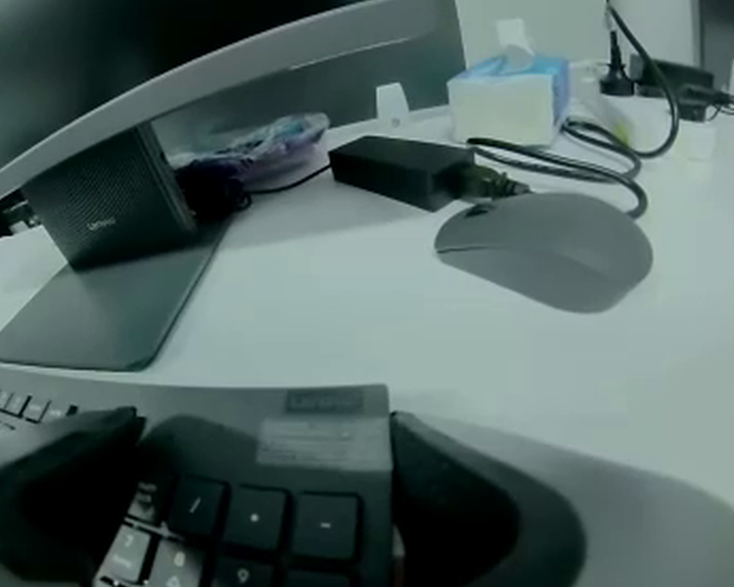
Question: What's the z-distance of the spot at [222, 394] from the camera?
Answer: 10.1 cm

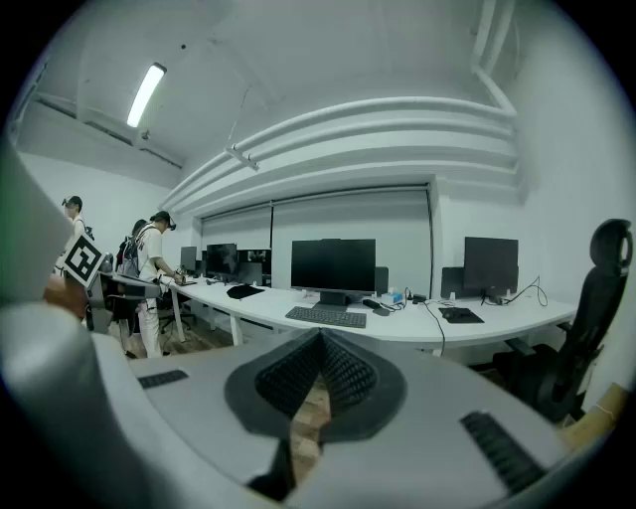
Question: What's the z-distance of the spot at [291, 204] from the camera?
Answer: 178.5 cm

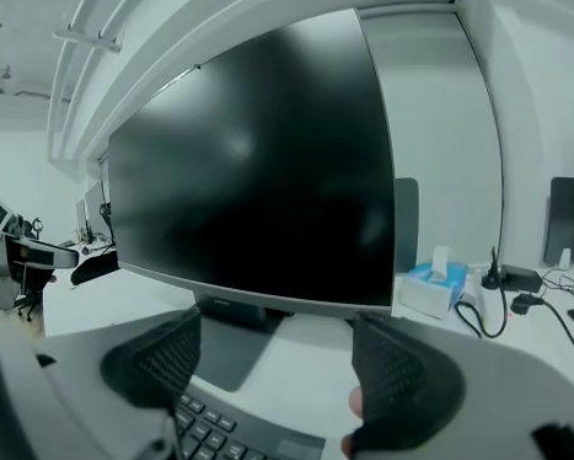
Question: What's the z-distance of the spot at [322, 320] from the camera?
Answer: 34.1 cm

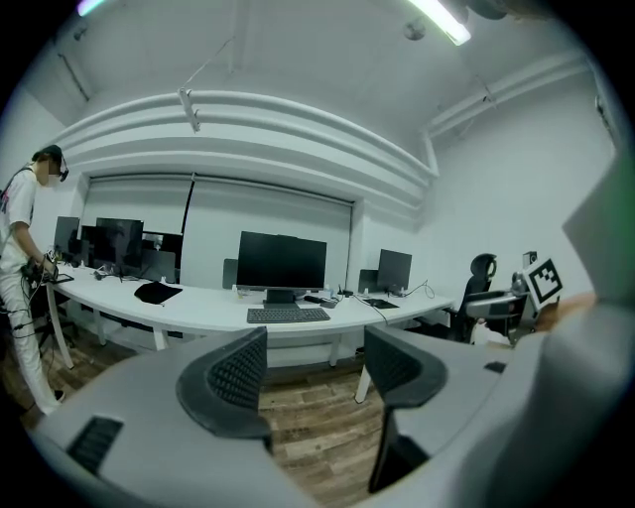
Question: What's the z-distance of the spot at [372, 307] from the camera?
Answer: 104.0 cm

